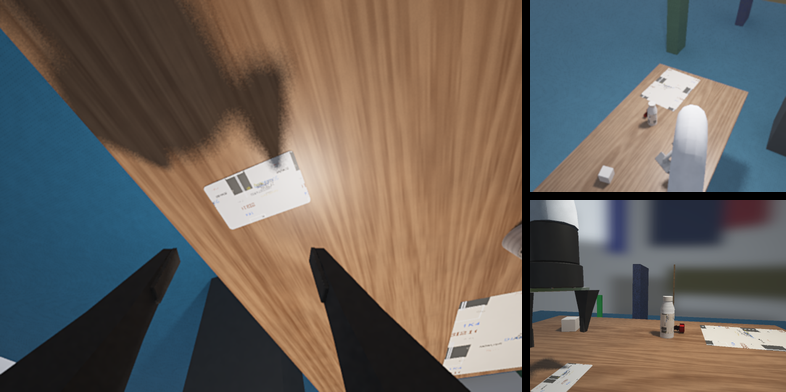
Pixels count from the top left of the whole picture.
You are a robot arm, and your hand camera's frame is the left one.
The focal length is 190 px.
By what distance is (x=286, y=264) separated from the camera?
0.222 meters

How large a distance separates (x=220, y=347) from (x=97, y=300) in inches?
58.58

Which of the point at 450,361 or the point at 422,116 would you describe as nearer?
the point at 422,116

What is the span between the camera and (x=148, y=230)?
4.427ft

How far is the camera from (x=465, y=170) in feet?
0.531

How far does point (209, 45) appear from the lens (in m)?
0.119

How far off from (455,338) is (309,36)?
49.4cm

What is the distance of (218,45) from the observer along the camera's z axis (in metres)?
0.119

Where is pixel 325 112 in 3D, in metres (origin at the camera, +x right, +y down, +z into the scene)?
(0.048, -0.062, 0.138)

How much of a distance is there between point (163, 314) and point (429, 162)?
245.1 cm

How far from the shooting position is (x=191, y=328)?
2.057 metres

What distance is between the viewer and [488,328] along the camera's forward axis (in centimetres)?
29.9

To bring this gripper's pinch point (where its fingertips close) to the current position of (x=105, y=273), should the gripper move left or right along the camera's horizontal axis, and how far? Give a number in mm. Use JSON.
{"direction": "left", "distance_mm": 1314}

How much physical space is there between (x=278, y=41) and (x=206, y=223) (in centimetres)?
15.9

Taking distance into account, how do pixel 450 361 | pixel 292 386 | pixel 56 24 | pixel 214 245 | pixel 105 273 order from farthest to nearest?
pixel 105 273
pixel 292 386
pixel 450 361
pixel 214 245
pixel 56 24

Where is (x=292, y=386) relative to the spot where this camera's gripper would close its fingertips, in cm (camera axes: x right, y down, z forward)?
(17.2, 94.1, 84.8)

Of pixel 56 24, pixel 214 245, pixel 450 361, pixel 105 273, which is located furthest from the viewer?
pixel 105 273

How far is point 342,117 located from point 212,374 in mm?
1403

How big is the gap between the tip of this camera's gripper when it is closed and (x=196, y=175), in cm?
8.8

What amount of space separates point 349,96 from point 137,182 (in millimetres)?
186

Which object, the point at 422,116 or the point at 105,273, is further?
the point at 105,273

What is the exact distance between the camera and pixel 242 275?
0.232m

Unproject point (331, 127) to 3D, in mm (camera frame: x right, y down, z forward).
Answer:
(54, -53, 144)

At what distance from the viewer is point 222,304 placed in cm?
136.0

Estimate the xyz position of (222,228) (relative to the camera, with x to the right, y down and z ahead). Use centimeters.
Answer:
(-4.0, 3.4, 19.4)

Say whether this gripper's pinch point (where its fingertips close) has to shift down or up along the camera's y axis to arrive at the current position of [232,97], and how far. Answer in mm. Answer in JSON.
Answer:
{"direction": "up", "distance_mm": 105}

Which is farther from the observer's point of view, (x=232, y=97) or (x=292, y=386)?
(x=292, y=386)
